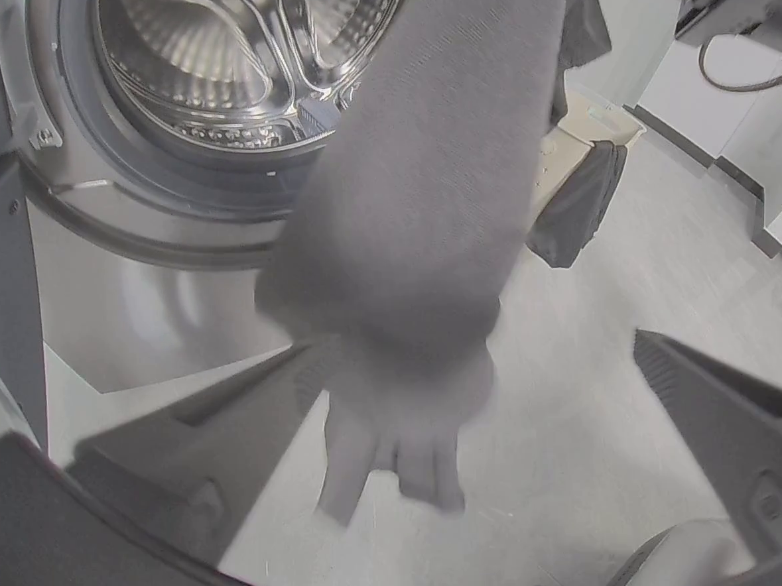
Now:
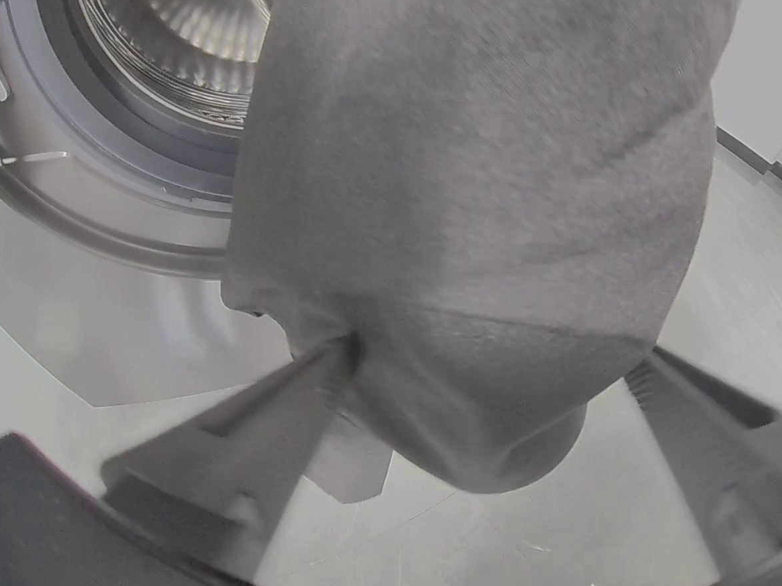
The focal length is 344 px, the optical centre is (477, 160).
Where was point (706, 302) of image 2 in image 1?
[640, 287]
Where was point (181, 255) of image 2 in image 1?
[193, 254]
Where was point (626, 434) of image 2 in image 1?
[563, 400]
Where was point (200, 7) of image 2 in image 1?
[178, 30]
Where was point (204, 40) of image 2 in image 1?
[181, 59]
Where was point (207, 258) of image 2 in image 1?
[213, 255]
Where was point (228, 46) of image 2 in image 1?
[203, 63]
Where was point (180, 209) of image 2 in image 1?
[195, 219]
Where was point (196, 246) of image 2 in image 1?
[205, 247]
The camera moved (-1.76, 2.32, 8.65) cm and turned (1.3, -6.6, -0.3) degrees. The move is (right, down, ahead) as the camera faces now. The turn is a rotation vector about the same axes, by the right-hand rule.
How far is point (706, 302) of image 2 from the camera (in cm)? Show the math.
In image 1: (640, 287)
Lens distortion: too large to triangulate
Estimated depth ≈ 73.7 cm
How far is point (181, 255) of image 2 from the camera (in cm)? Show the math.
In image 1: (193, 254)
Lens distortion: too large to triangulate
Estimated depth ≈ 19.8 cm
